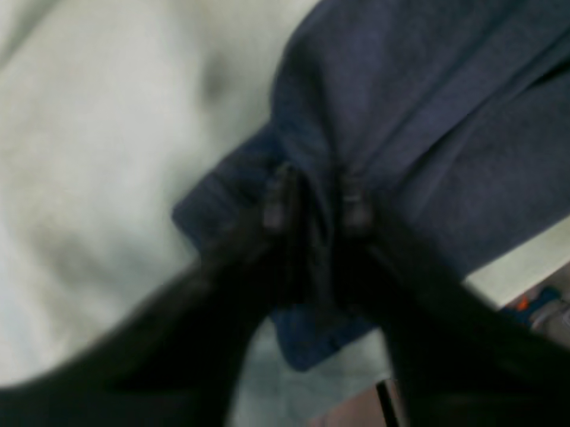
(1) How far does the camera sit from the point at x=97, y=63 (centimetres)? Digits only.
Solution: 13.2
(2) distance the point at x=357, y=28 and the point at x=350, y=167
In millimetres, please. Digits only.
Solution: 49
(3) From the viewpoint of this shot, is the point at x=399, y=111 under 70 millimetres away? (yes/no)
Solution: No.
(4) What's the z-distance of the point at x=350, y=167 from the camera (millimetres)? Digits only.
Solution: 124
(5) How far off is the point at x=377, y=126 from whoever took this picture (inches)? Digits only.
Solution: 4.7
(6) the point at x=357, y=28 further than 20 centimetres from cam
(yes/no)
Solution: No.
